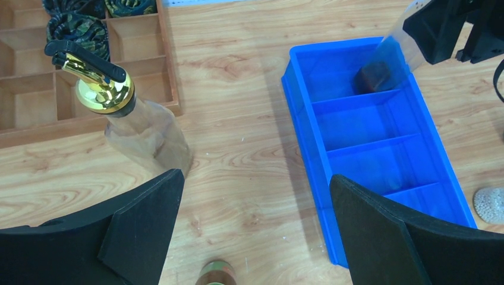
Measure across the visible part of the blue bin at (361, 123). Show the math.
Actual span ~ 20.9 cm
Edges: (303, 162), (432, 122)
Apparent span = sqrt((432 - 303)**2 + (162 - 122)**2) = 135 px
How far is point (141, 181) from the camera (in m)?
0.403
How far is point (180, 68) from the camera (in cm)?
46.6
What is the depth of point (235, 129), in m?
0.446
